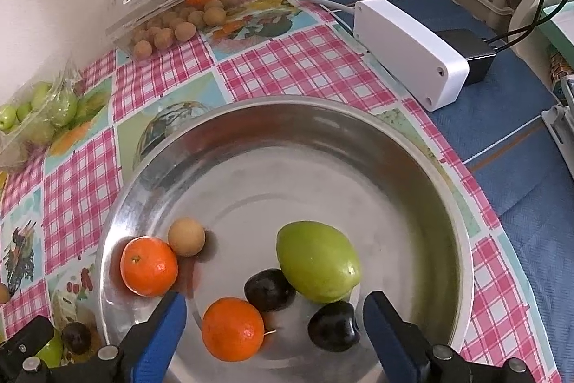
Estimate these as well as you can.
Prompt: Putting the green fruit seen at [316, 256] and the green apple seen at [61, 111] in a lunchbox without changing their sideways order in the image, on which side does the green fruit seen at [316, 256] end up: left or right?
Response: right

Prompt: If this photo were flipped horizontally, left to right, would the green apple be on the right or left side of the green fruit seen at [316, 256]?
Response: right

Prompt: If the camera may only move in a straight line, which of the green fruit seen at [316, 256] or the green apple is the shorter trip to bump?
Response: the green fruit

